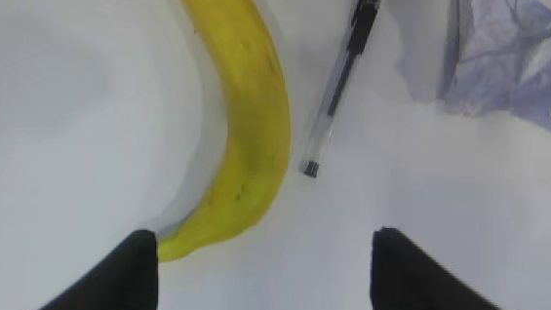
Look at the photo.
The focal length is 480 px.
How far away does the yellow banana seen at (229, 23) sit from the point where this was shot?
25 centimetres
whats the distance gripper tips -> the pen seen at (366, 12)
22 centimetres
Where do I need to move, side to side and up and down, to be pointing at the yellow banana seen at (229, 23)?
Left: 2 centimetres and up: 4 centimetres
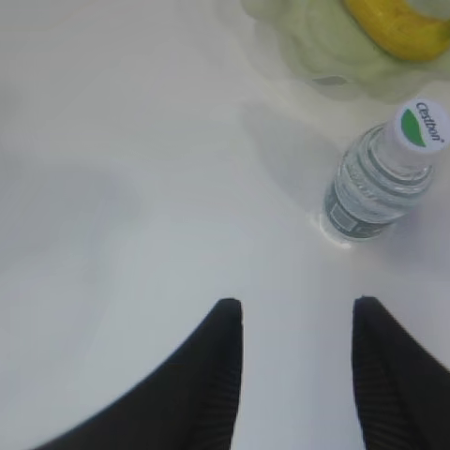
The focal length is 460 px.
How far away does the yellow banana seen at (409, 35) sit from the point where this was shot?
40 centimetres
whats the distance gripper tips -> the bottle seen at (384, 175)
17 centimetres
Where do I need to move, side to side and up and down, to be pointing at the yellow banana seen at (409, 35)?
Right: 10 centimetres and up: 7 centimetres
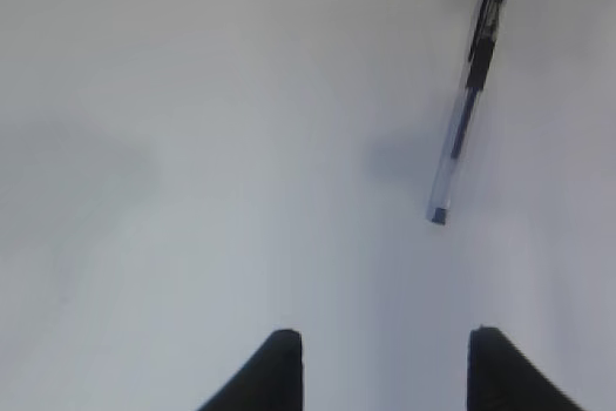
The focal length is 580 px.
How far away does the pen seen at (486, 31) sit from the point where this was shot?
34 centimetres
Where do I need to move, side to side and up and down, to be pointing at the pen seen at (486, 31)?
Right: 6 centimetres and up: 5 centimetres
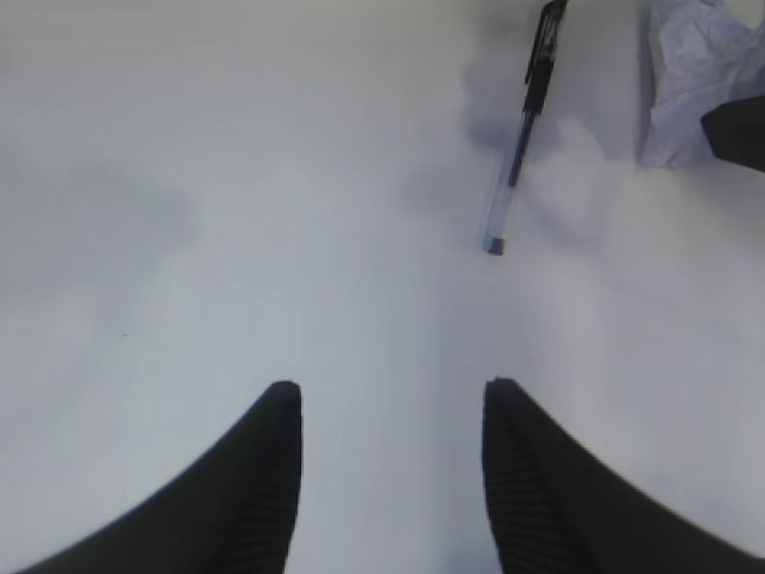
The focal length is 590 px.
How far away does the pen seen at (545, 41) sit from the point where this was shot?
33 centimetres
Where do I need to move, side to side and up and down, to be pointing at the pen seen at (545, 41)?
Right: 9 centimetres and up: 7 centimetres
